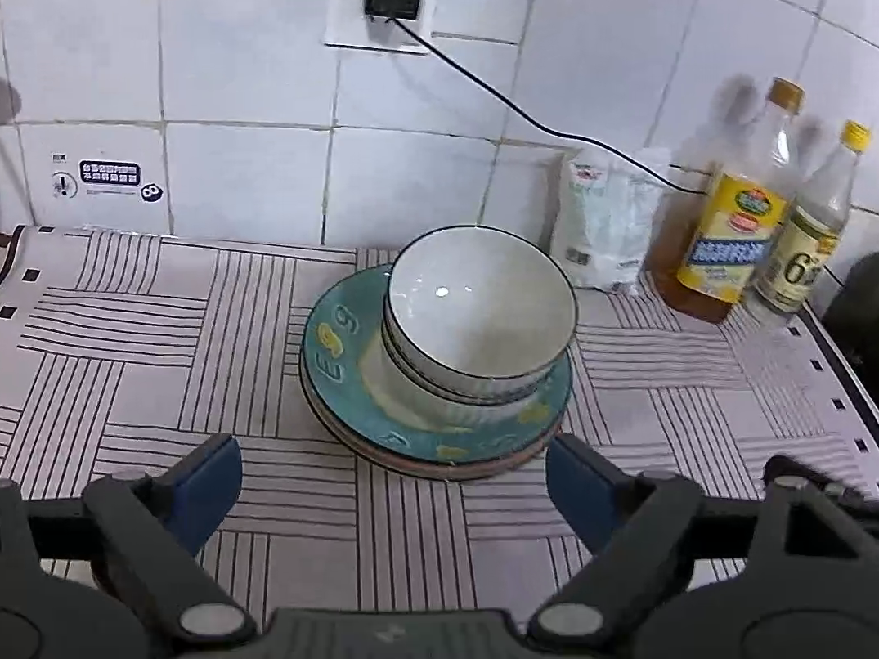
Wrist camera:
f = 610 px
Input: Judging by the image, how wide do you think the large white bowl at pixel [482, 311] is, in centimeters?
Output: 11.9
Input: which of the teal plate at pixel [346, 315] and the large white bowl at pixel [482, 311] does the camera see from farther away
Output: teal plate
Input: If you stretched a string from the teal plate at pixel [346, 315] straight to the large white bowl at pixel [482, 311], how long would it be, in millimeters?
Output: 120
